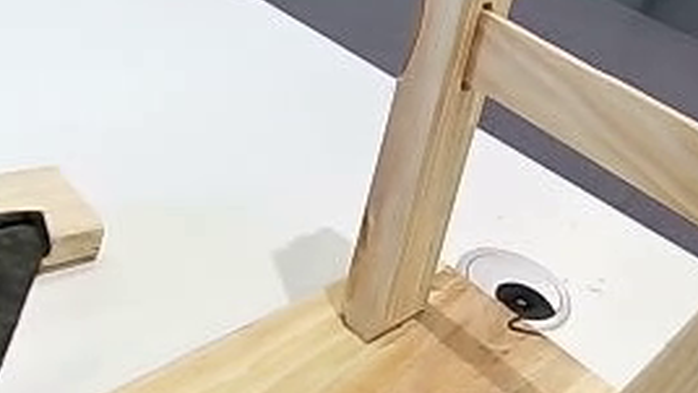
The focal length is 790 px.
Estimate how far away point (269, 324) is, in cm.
28.0
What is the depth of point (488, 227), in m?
0.426
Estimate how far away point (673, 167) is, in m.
0.232
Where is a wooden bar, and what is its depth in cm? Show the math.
Pixel: (691, 170)
Endpoints: (604, 165), (643, 95)
Size in the image = sqrt((643 - 604)^2 + (165 - 95)^2) = 80 px
Actual size: about 2.4 cm
Depth = focal length * actual size / size in the image = 790 * 2.4 / 80 = 23.7 cm
